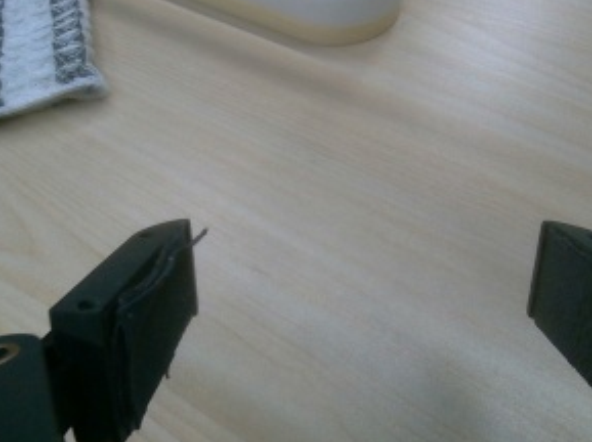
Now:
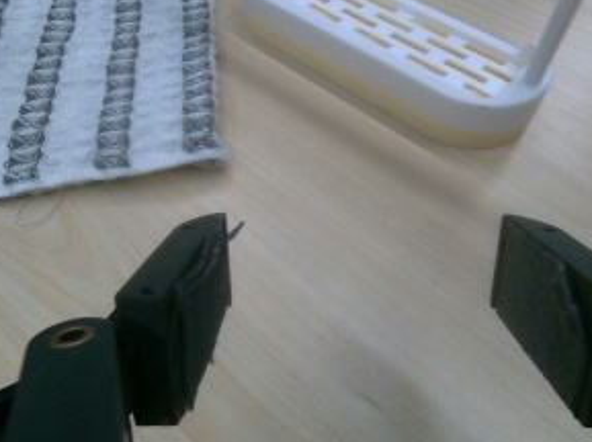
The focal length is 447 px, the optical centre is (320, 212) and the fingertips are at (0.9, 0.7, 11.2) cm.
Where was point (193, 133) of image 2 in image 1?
[65, 66]
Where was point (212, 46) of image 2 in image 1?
out of view
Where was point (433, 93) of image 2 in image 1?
out of view
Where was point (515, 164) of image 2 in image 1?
[389, 53]
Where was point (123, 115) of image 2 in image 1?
out of view
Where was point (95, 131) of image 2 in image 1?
out of view
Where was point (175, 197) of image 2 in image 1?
[58, 130]
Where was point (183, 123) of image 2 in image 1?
[54, 58]
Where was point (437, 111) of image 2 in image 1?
[299, 10]
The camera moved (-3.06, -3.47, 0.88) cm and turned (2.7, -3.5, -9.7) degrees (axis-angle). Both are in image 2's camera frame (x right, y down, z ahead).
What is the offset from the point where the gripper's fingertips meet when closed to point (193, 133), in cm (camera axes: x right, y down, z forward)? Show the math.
Same point in image 1: (65, 66)
Lens distortion: small
Corrected for the turn = (65, 66) rotated by (-2.7, 3.5, 9.7) degrees = (128, 56)
Disparity in y = 56 − 133 = -77 px
Pixels from centre = 56 − 212 = -156 px
Depth = (focal length × move down − pixels from centre × move ahead) / disparity = (447 × (-3.47) − (-156) × 0.88) / (-77) = (-1551.09 − (-137.28)) / (-77) = -1413.81 / (-77) = 18.4 cm
Right of the camera = (x − centre x) × depth / focal length = (193 − 320) × 18.4 / 447 = -5.2 cm
Down from the camera = (y − centre y) × depth / focal length = (133 − 212) × 18.4 / 447 = -3.3 cm
Offset = (right, down, depth) − fingertips = (-5.2, -3.3, 18.4) − (0.9, 0.7, 11.2) = (-6.1, -4.0, 7.2) cm
Between the fingers? no
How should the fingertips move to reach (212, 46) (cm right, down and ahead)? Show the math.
Same point in image 1: out of view, so can't triangulate
Depth ≈ 21.6 cm
Right of the camera = (x − centre x) × depth / focal length = (212 − 320) × 21.6 / 447 = -5.2 cm
Down from the camera = (y − centre y) × depth / focal length = (46 − 212) × 21.6 / 447 = -8.0 cm
Offset = (right, down, depth) − fingertips = (-5.2, -8.0, 21.6) − (0.9, 0.7, 11.2) = (-6.1, -8.7, 10.4) cm
Between the fingers? no
